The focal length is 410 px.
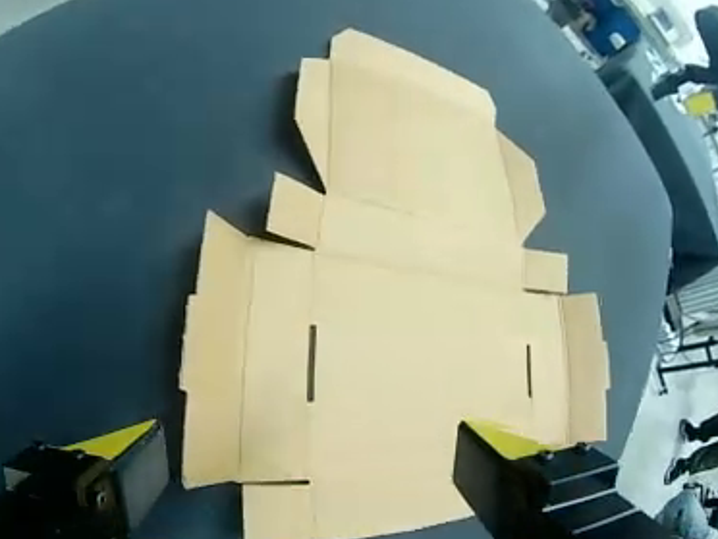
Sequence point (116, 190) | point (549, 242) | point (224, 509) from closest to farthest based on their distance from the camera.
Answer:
point (224, 509)
point (116, 190)
point (549, 242)

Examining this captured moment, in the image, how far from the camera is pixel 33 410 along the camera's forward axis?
153mm

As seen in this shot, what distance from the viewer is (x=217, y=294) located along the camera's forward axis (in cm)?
19.9

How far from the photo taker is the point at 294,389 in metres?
0.23

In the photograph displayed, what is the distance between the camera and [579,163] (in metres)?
0.48

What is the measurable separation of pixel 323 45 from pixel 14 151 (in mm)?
264

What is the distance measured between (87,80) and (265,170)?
0.15 metres

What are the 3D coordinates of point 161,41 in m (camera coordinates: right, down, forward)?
(-0.147, -0.180, 0.252)

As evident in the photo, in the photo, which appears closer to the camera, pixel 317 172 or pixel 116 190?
pixel 116 190

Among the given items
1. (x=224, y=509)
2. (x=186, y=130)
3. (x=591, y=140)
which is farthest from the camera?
(x=591, y=140)

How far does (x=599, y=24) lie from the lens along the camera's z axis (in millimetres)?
2862

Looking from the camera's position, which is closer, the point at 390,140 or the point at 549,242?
the point at 390,140

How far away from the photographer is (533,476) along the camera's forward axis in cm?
7.3

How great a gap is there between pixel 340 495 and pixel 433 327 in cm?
13.1

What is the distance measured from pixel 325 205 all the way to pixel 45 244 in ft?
0.59

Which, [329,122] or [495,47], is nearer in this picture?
[329,122]

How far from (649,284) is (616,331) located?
0.17m

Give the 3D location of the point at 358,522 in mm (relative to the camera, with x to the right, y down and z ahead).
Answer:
(4, 155, 217)

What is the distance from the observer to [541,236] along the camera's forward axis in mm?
379

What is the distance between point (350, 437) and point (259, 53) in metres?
0.29

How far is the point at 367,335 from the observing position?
0.845ft

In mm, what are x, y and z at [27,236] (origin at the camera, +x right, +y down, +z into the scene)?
(-188, -22, 176)

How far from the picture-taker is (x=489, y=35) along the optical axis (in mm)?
479
